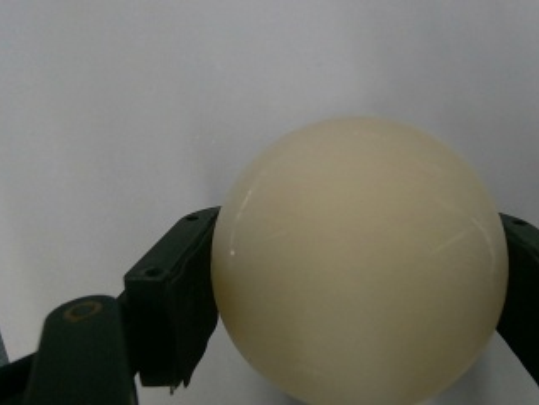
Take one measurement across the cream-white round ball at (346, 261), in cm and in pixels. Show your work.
True size ~ 6.2 cm
Edges: (213, 261), (506, 261)
Size in the image = 506 - 213 = 293 px
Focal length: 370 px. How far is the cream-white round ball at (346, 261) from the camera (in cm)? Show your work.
Distance from the camera = focal length * true size / size in the image = 370 * 6.2 / 293 = 7.8 cm
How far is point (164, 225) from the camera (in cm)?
11.4
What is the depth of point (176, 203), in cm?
11.3
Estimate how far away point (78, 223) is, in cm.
11.5
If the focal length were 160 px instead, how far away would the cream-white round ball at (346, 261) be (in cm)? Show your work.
Distance from the camera = focal length * true size / size in the image = 160 * 6.2 / 293 = 3.4 cm
